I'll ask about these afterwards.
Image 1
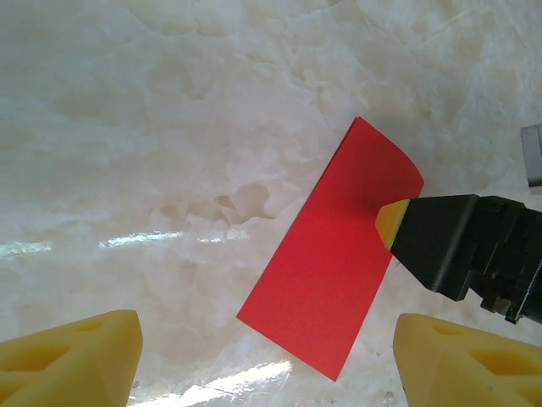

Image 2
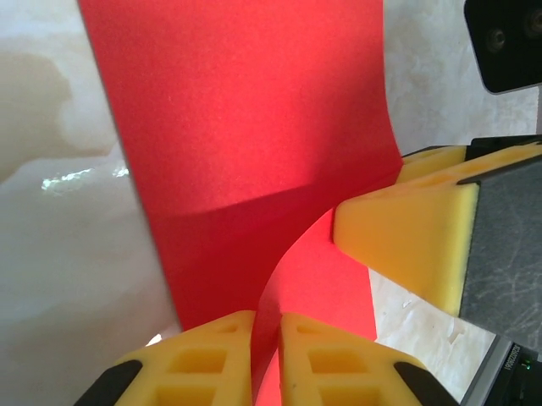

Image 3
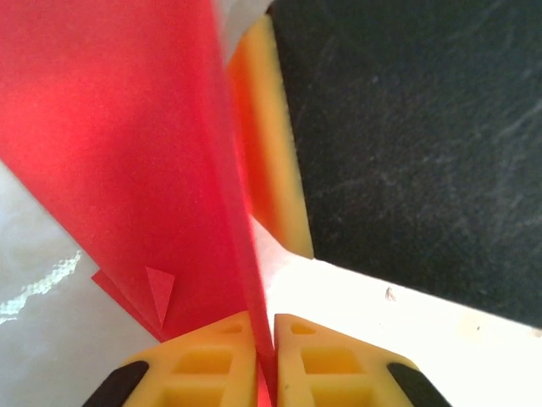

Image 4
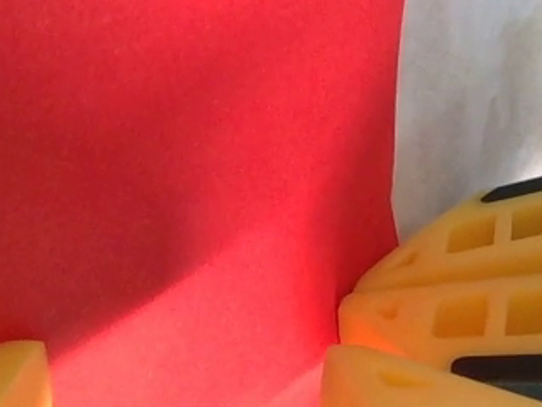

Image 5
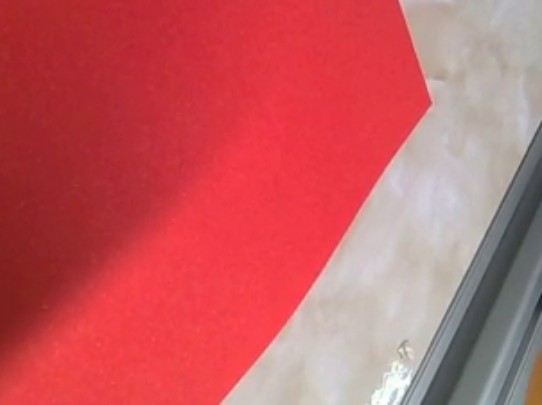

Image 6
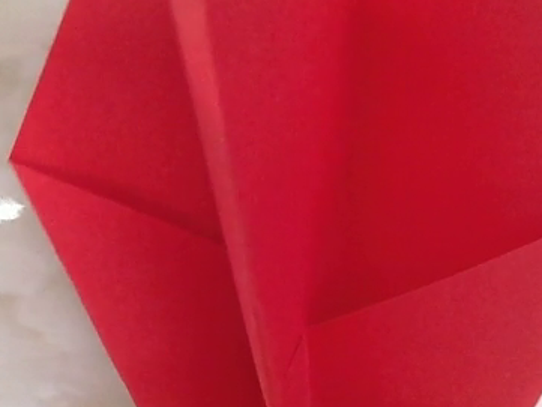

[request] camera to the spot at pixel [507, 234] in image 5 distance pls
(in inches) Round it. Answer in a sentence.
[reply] That's 11 inches.
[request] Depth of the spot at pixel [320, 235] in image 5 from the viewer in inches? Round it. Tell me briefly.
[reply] 7 inches.
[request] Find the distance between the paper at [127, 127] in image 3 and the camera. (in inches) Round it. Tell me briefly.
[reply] 4 inches, roughly.
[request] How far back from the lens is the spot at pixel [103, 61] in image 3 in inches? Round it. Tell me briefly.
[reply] Close to 3 inches.
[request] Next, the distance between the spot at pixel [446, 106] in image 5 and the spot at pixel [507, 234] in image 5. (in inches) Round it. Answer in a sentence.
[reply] It's about 3 inches.
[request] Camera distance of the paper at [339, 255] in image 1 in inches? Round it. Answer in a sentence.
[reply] Its depth is about 10 inches.
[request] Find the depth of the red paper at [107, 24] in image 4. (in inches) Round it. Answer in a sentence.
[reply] I'd say 4 inches.
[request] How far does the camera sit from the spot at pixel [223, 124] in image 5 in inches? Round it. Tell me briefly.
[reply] Somewhere near 6 inches.
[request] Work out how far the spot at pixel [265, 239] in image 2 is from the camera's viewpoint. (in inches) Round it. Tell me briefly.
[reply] Estimated at 5 inches.
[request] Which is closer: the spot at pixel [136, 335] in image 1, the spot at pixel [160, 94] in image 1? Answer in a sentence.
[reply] That's the spot at pixel [136, 335] in image 1.
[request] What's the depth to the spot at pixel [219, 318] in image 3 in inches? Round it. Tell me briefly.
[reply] Approximately 4 inches.
